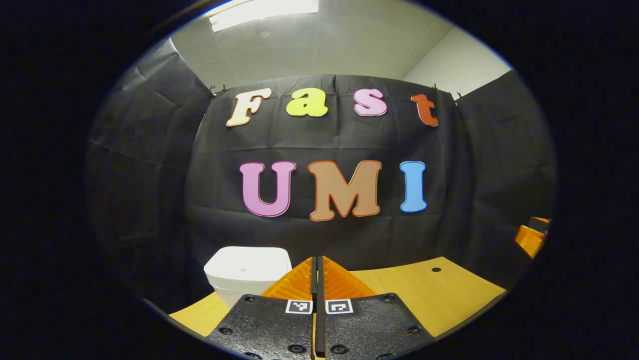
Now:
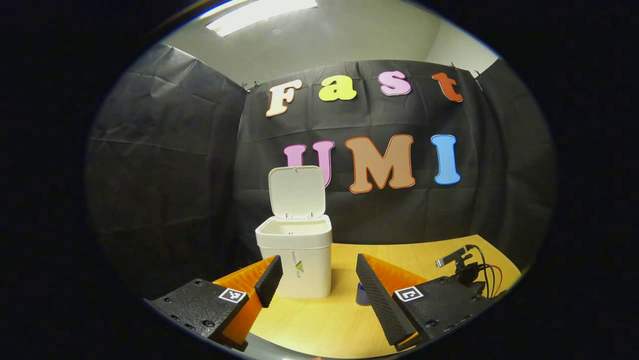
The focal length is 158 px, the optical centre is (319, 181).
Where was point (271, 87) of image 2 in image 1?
[238, 93]
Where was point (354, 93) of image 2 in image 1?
[325, 109]
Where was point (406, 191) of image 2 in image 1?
[370, 219]
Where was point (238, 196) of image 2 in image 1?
[189, 213]
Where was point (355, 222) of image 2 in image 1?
[315, 249]
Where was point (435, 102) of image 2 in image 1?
[409, 126]
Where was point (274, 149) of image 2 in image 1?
[229, 164]
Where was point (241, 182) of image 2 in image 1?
[192, 198]
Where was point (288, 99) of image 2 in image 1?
[253, 109]
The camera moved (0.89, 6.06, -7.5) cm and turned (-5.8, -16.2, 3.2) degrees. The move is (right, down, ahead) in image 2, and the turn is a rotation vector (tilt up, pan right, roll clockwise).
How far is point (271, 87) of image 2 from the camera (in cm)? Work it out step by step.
Match in image 1: (238, 93)
Lens distortion: too large to triangulate
Depth: about 95.5 cm
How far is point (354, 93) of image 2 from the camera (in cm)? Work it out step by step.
Match in image 1: (325, 109)
Lens distortion: too large to triangulate
Depth: about 74.7 cm
